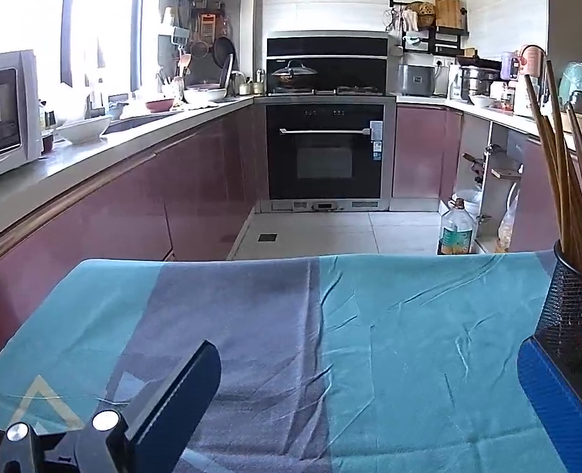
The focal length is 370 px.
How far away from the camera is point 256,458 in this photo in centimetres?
17.2

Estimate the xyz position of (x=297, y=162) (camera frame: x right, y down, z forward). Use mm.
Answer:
(32, -451, 2233)

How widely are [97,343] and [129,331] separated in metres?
0.030

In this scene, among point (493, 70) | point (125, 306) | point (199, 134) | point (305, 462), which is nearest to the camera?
point (305, 462)

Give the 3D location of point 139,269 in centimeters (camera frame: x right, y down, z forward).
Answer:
(-16.0, 3.3, 36.0)

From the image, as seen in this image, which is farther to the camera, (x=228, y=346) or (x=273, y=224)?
(x=273, y=224)

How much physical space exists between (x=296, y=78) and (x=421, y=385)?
2.207 metres

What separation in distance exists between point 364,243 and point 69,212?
5.136 ft

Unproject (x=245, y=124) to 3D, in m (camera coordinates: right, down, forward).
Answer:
(-0.266, -0.614, 1.974)

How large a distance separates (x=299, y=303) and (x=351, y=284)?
0.167ft

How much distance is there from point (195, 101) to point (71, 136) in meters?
1.023

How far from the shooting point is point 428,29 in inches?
85.57

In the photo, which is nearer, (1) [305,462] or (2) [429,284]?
(1) [305,462]

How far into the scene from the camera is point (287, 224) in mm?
2184

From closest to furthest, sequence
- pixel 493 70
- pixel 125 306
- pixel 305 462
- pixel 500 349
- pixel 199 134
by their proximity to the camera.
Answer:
pixel 305 462 → pixel 500 349 → pixel 125 306 → pixel 199 134 → pixel 493 70

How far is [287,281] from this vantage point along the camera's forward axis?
0.331 meters

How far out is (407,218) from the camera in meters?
2.171

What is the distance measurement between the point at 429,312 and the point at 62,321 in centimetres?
32.3

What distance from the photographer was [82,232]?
56.9 cm

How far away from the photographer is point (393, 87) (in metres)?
2.308

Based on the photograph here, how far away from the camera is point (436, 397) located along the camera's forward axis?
0.654 feet

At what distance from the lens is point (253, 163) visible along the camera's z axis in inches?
87.90
